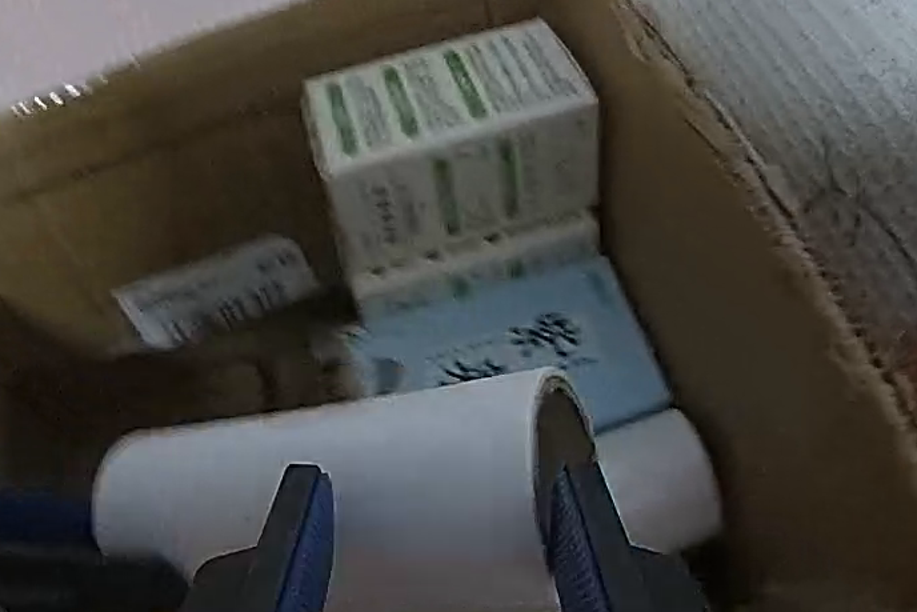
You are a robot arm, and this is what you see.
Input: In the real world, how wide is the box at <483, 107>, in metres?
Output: 0.083 metres
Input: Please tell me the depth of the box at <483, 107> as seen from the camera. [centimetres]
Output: 24.0 centimetres
